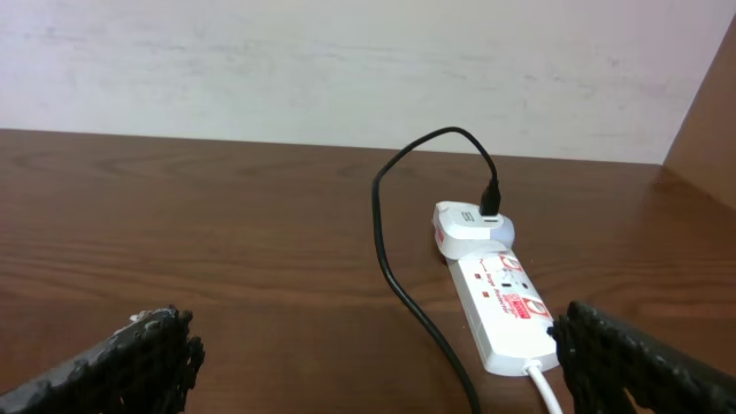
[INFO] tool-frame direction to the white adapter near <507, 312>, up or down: Down.
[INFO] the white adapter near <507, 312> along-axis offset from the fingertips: 16.3 cm.
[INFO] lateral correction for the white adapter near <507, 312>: Right.
